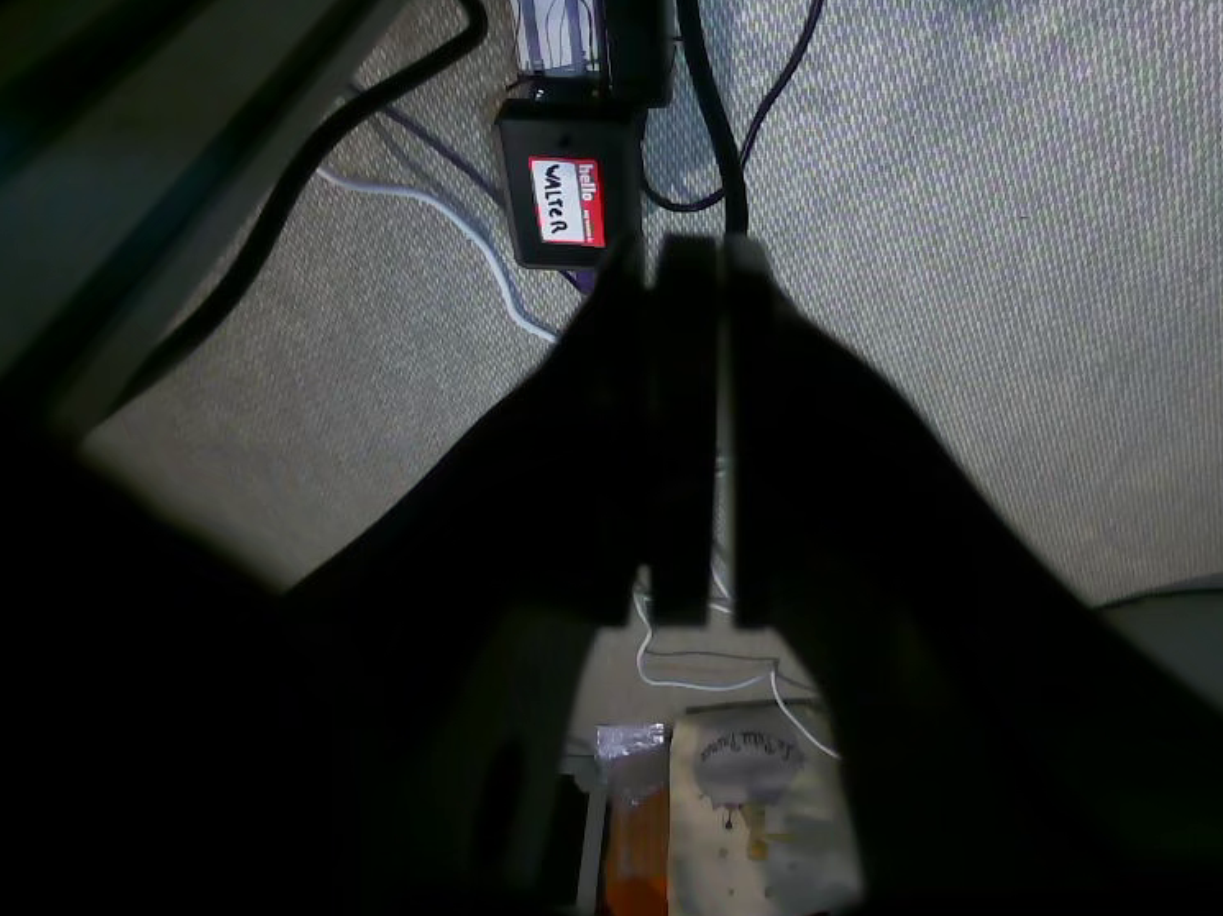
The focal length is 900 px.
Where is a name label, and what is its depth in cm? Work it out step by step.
Location: (567, 204)
Opposite edges: (566, 157), (569, 244)
Size in the image = sqrt((569 - 566)^2 + (244 - 157)^2) = 87 px
True size: about 6.8 cm
Distance from the camera = focal length * true size / size in the image = 900 * 6.8 / 87 = 70.3 cm
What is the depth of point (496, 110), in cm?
69.1
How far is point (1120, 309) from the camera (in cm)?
79.0
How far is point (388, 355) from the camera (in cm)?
87.4
